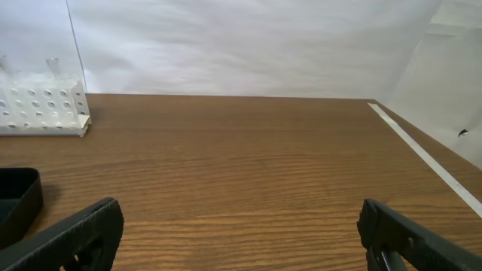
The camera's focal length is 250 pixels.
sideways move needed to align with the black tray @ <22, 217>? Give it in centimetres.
22.9 cm left
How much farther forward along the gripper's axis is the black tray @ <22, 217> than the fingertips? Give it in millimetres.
approx. 109 mm
